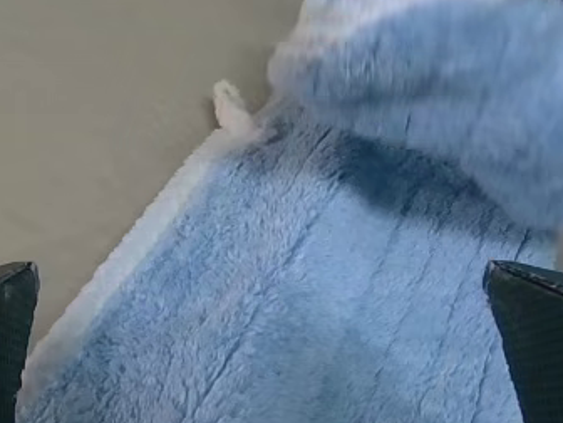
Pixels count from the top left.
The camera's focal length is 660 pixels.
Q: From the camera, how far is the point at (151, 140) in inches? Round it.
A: 9
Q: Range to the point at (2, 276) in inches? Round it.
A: 4
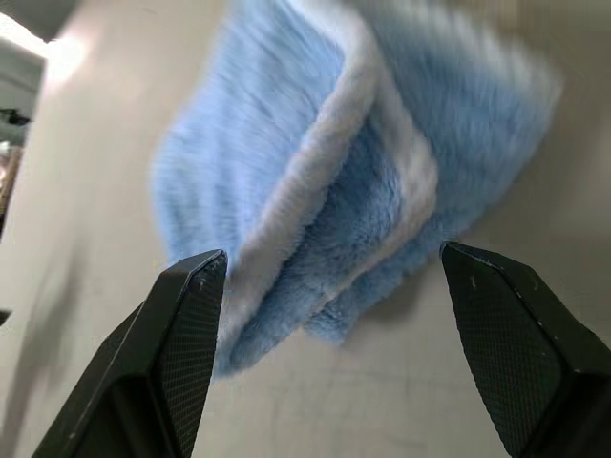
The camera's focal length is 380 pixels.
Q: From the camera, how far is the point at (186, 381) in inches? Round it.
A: 3
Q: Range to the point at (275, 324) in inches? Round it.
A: 4
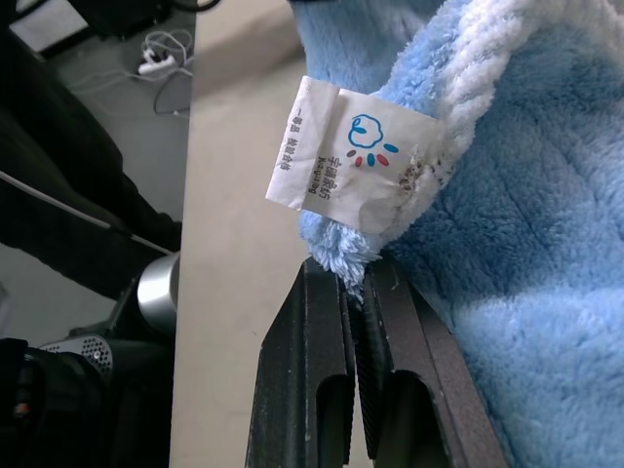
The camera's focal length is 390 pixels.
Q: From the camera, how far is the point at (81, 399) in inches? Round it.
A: 11
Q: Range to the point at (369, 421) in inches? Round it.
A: 3
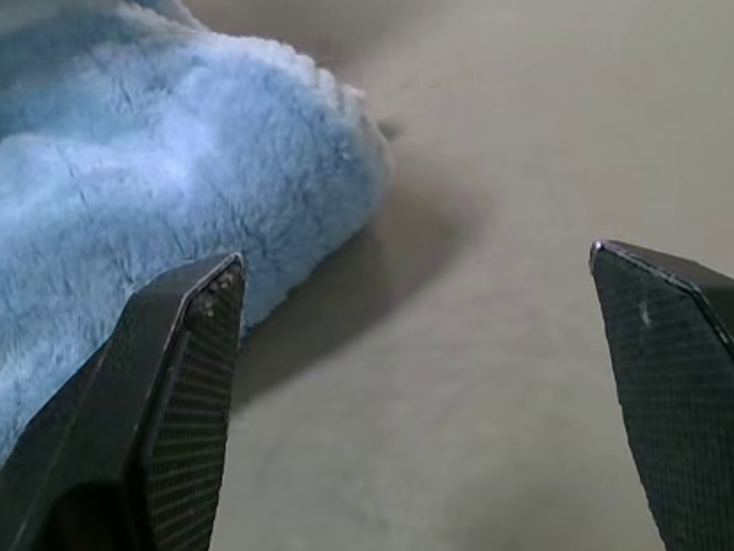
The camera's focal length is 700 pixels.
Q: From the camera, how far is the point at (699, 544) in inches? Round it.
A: 3
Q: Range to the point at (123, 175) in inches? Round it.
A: 5
